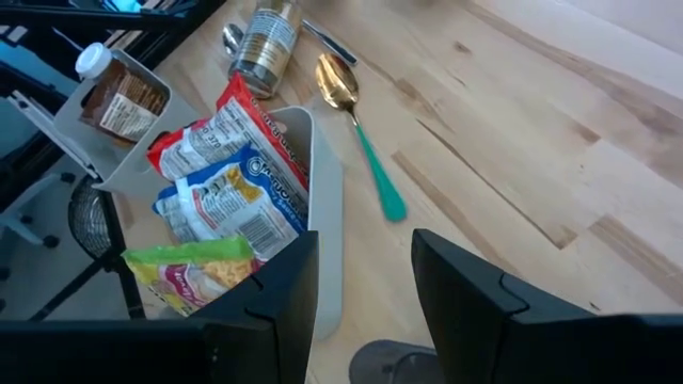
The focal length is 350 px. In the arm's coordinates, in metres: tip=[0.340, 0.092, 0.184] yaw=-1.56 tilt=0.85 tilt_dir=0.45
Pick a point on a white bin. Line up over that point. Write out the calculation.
White bin: at (319, 213)
Where the gripper would land: (464, 299)
Error right in the image ≈ -0.091 m
Error up in the image ≈ 0.062 m
Image right, in the arm's axes = (cos(yaw), sin(yaw)) = (cos(-1.56), sin(-1.56)) = (0.011, -1.000)
Image up, in the arm's axes = (-sin(yaw), cos(yaw)) = (1.000, 0.011)
Move = error right × image right + error up × image up = -0.091 × (0.011, -1.000) + 0.062 × (1.000, 0.011) = (0.061, 0.092) m
New position = tip + move = (0.340, 0.092) + (0.061, 0.092) = (0.401, 0.184) m
Length of the move = √(0.061² + 0.092²) = 0.110 m
Already lined up (within 0.02 m)? 0.110 ≥ 0.02, so no
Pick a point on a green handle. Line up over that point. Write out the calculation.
Green handle: at (358, 122)
Where the gripper would land: (464, 299)
Error right in the image ≈ -0.083 m
Error up in the image ≈ 0.181 m
Image right, in the arm's axes = (cos(yaw), sin(yaw)) = (cos(-1.56), sin(-1.56)) = (0.011, -1.000)
Image up, in the arm's axes = (-sin(yaw), cos(yaw)) = (1.000, 0.011)
Move = error right × image right + error up × image up = -0.083 × (0.011, -1.000) + 0.181 × (1.000, 0.011) = (0.180, 0.085) m
New position = tip + move = (0.340, 0.092) + (0.180, 0.085) = (0.520, 0.177) m
Length of the move = √(0.180² + 0.085²) = 0.199 m
Already lined up (within 0.02 m)? 0.199 ≥ 0.02, so no
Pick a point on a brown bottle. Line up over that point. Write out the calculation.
Brown bottle: at (112, 96)
Where the gripper would land: (464, 299)
Error right in the image ≈ -0.310 m
Error up in the image ≈ 0.204 m
Image right, in the arm's axes = (cos(yaw), sin(yaw)) = (cos(-1.56), sin(-1.56)) = (0.011, -1.000)
Image up, in the arm's axes = (-sin(yaw), cos(yaw)) = (1.000, 0.011)
Move = error right × image right + error up × image up = -0.310 × (0.011, -1.000) + 0.204 × (1.000, 0.011) = (0.201, 0.312) m
New position = tip + move = (0.340, 0.092) + (0.201, 0.312) = (0.541, 0.404) m
Length of the move = √(0.201² + 0.312²) = 0.371 m
Already lined up (within 0.02 m)? 0.371 ≥ 0.02, so no
